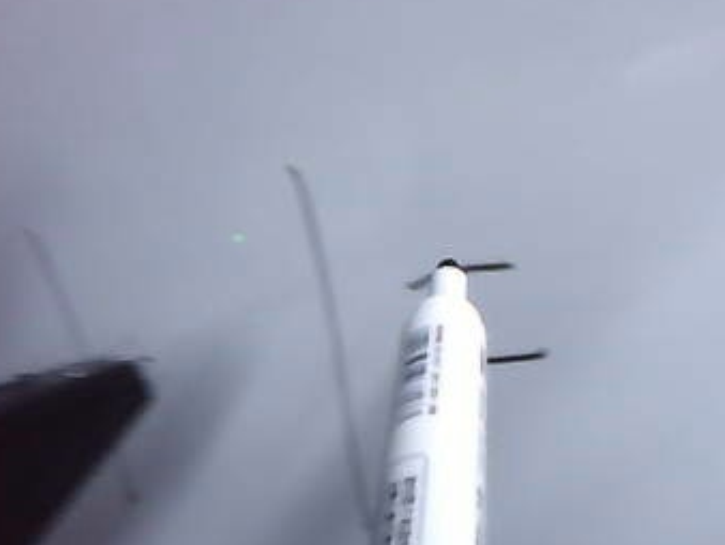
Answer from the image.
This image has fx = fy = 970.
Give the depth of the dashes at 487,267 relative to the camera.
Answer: Approx. 26.8 cm.
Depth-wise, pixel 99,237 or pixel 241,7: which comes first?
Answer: Pixel 241,7.
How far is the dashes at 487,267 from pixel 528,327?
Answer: Approx. 2.1 cm.
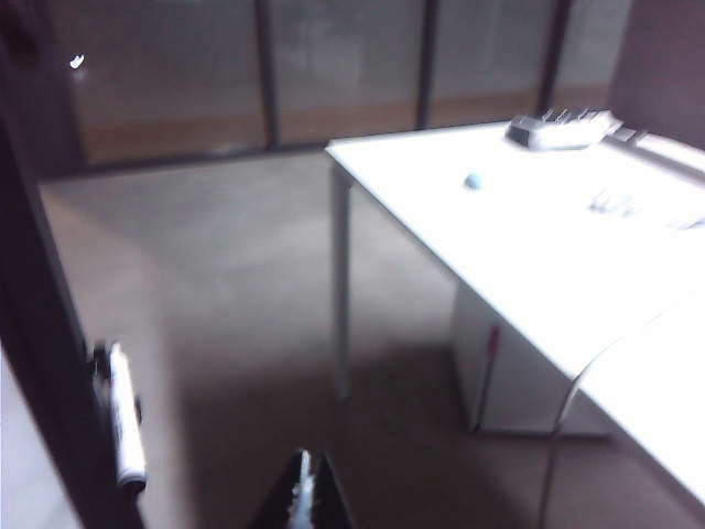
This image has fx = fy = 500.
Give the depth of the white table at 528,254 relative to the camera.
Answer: Approx. 73.4 cm.
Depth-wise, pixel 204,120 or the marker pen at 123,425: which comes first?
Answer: The marker pen at 123,425.
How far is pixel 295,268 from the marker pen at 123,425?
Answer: Approx. 176.7 cm.
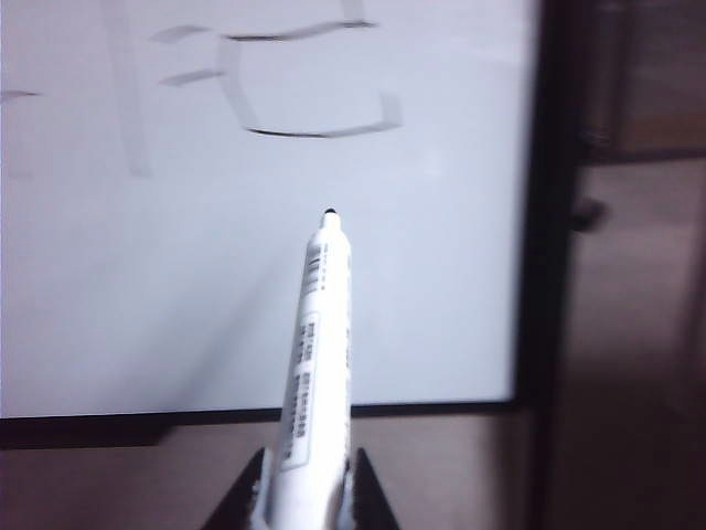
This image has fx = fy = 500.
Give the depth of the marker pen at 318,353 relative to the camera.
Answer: Approx. 11.7 cm.
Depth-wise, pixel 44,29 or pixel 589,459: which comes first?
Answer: Pixel 44,29.
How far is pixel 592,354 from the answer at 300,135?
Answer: Approx. 138.3 cm.
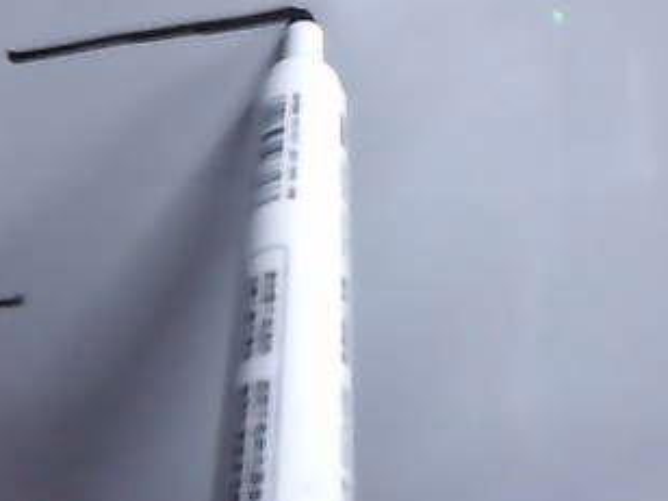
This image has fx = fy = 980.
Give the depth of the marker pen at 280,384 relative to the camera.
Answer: Approx. 11.3 cm.
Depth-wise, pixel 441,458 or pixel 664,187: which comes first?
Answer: Pixel 664,187.
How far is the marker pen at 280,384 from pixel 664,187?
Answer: Approx. 10.1 cm.
